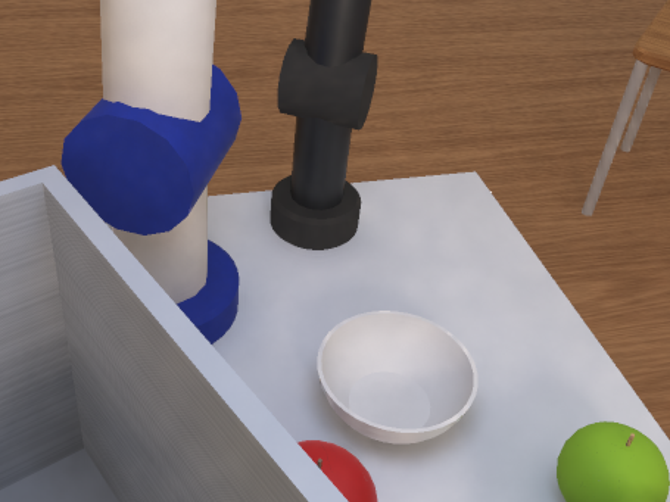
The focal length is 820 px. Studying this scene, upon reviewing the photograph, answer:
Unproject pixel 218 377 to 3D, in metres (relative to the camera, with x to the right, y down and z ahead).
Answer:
(-0.045, 0.049, 0.318)

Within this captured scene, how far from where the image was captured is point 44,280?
0.438 metres

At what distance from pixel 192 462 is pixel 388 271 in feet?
1.225

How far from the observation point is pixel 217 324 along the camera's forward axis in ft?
2.018

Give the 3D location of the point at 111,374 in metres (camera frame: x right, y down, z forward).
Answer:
(-0.117, 0.065, 0.424)

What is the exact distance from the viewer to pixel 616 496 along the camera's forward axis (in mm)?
503

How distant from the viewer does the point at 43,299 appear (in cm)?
44.5

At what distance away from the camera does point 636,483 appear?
0.502 meters

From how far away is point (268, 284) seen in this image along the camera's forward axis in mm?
687

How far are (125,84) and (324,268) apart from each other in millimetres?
275

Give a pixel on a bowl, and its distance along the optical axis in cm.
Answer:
[396,376], 61.7 cm

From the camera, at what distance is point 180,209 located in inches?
20.54

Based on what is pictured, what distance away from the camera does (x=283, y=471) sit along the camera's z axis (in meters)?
0.288
